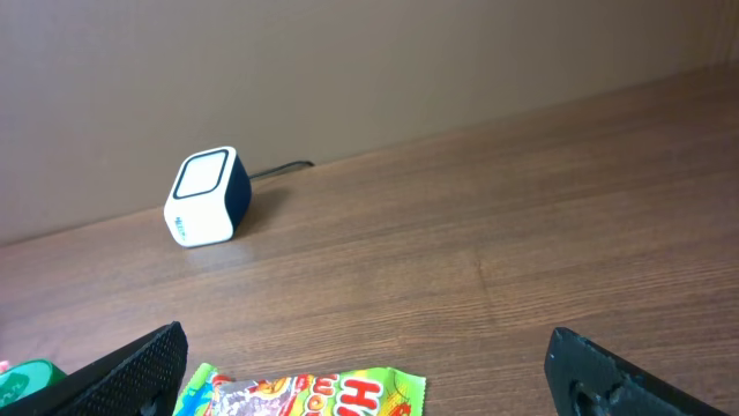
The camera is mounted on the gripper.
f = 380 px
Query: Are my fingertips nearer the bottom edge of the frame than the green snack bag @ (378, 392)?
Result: no
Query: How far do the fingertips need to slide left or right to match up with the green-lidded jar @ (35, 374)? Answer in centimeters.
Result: 21.4 left
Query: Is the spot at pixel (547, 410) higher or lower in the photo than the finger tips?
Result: lower
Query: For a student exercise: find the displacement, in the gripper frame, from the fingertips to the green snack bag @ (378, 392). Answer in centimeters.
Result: 0.7 right, 13.4 down, 9.5 forward
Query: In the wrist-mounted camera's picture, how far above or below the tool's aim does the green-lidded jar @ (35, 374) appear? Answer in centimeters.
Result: 12.8 down
